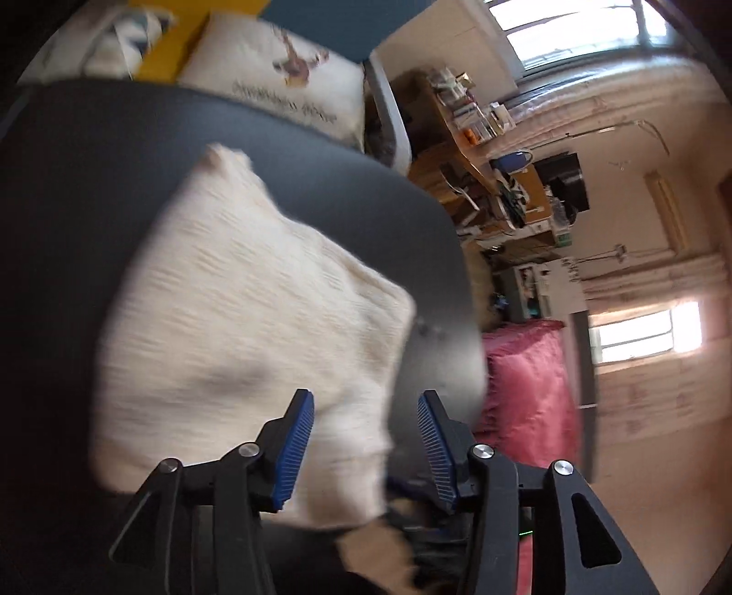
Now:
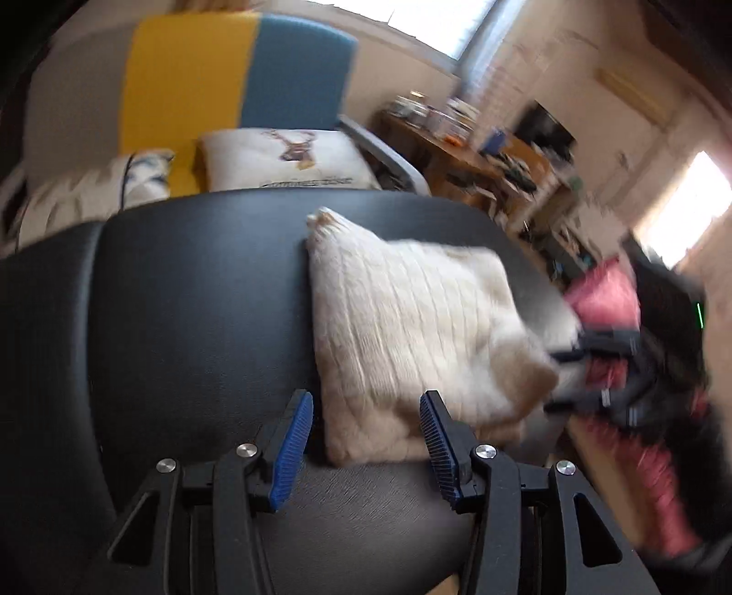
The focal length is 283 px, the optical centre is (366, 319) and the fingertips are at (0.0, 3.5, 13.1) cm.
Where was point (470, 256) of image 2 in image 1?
[375, 284]
